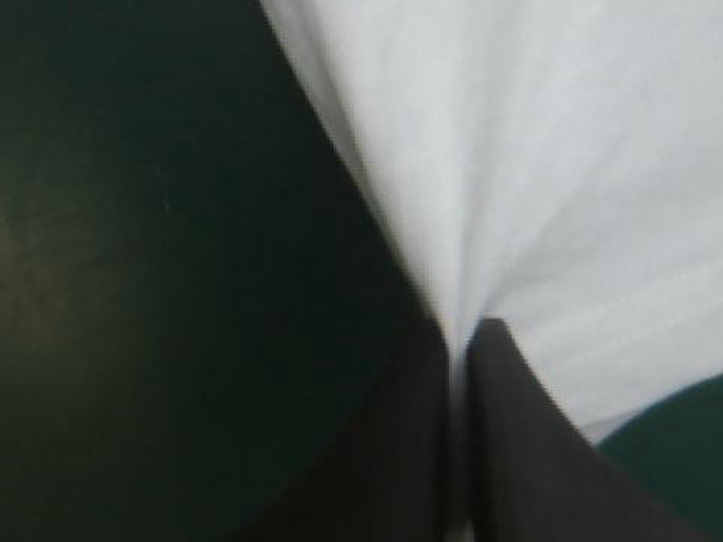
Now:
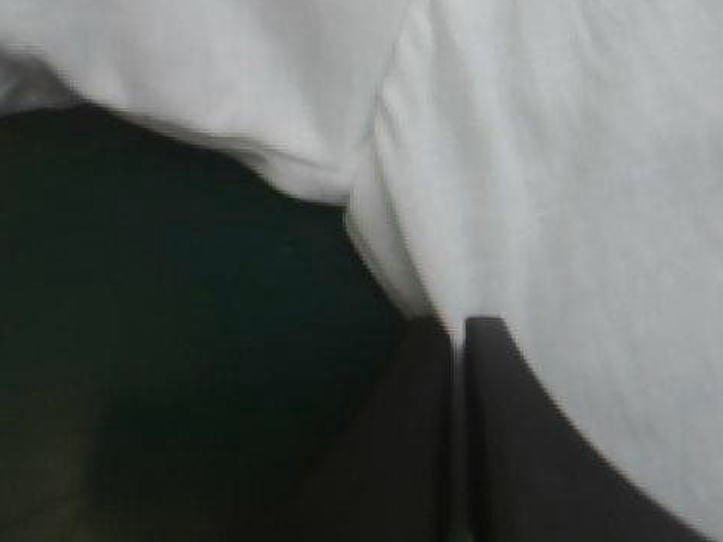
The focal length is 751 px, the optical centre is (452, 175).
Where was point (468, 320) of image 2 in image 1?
moved
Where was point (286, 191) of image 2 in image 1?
out of view
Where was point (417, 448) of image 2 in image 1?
on the gripper
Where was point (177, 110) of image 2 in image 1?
out of view
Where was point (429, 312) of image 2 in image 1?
moved
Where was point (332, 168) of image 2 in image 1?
out of view
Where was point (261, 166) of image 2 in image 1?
out of view
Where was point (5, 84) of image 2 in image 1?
out of view
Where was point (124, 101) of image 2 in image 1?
out of view
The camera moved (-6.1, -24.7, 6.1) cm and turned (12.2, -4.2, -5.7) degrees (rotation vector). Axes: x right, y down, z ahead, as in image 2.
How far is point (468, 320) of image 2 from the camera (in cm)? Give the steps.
In image 1: it moved, so can't triangulate
Estimated depth ≈ 11.5 cm
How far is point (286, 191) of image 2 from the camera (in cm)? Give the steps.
In image 1: out of view, so can't triangulate
Estimated depth ≈ 12.1 cm
